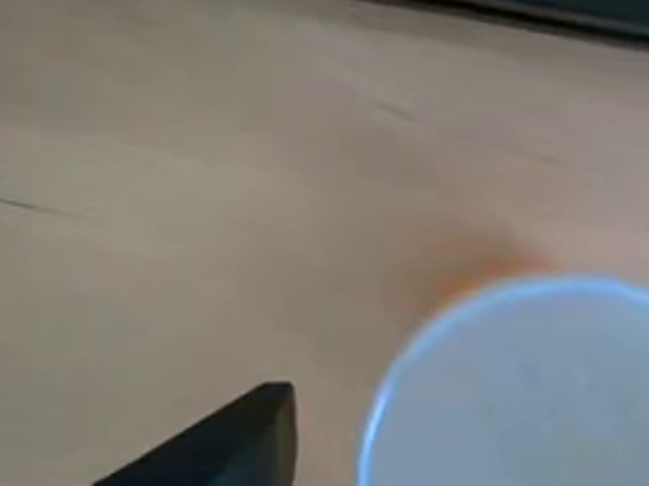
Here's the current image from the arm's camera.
How distant is the spot at column 405, row 181 from the spot at column 497, row 464?
(A) 7 centimetres (B) 11 centimetres
A

Which is closer to the camera if you compare the spot at column 291, row 21 and the spot at column 497, row 464?
(A) the spot at column 291, row 21 (B) the spot at column 497, row 464
B

How far off is the spot at column 80, row 324 from whoever took this picture?
(A) 7 centimetres (B) 15 centimetres (C) 22 centimetres (D) 10 centimetres
B

From where this photo was taken, how far away is the spot at column 405, row 181?
(A) 14 centimetres (B) 6 centimetres
A

Is the spot at column 337, row 464 less than 8.5 centimetres away from where the picture was taken?
(A) Yes (B) No
B

How far does the spot at column 316, row 72 lie from the point of view of this shot?
(A) 8 centimetres (B) 5 centimetres (C) 14 centimetres (D) 24 centimetres
C

How far does the spot at column 215, row 304 lie from the point of view of this shot?
(A) 14 centimetres (B) 31 centimetres
A

How far are the spot at column 337, row 464 and the spot at column 215, row 304 from each other?
(A) 13 centimetres (B) 3 centimetres (C) 7 centimetres (D) 24 centimetres
B

